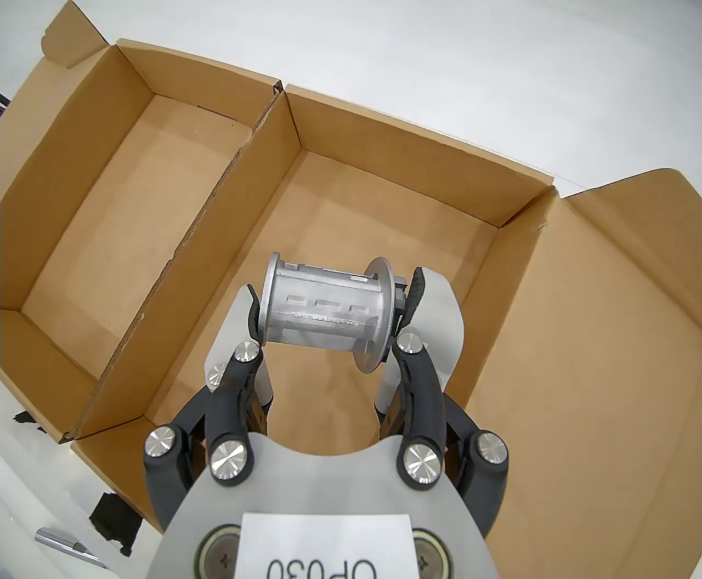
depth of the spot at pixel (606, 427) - 16.3 centimeters
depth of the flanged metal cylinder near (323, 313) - 10.9 centimeters
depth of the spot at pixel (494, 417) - 15.2 centimeters
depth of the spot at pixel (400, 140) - 20.3 centimeters
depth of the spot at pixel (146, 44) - 24.2 centimeters
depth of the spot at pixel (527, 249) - 17.2 centimeters
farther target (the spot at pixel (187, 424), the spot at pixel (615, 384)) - the spot at pixel (615, 384)
